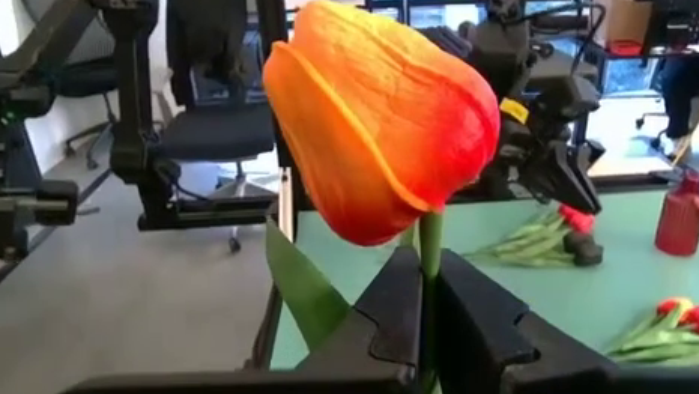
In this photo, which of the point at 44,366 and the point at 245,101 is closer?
the point at 44,366

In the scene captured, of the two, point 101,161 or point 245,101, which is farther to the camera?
point 101,161

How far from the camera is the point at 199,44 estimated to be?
2277 millimetres

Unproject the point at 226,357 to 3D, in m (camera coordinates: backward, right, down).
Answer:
(-1.807, -0.440, 0.576)

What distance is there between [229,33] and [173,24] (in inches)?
9.96

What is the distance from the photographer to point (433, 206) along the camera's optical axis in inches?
3.43

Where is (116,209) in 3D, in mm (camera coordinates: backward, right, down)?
(-2902, -1330, 71)

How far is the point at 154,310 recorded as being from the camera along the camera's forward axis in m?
2.079

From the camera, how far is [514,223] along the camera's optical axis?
812 mm

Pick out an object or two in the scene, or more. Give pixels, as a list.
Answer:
- green leaf (304,290)

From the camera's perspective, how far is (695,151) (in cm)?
301.8

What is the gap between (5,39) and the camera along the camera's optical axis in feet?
10.258

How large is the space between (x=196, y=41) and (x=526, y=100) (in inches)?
80.89

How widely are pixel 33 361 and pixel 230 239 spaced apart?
36.72 inches

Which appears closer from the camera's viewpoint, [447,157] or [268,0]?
[447,157]

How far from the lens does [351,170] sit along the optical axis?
86 millimetres

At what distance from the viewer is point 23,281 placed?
7.672 ft

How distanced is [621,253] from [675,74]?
2.668m
